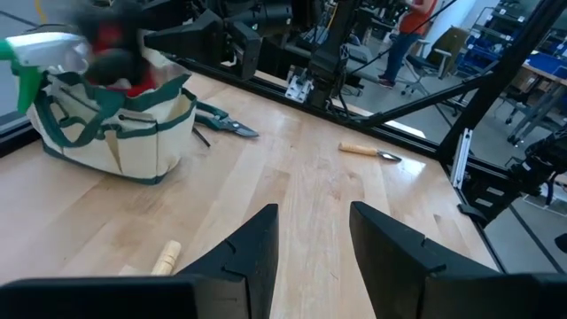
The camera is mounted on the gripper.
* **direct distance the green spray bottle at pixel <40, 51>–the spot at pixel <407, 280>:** 0.336 meters.
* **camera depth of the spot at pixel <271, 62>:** 1.032 meters.
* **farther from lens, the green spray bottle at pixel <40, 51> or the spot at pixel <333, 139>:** The spot at pixel <333, 139>.
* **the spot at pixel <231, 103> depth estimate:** 0.648 meters.
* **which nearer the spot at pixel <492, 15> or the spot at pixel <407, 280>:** The spot at pixel <407, 280>.
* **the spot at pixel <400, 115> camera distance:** 0.714 meters.
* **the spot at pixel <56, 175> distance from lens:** 0.348 meters.
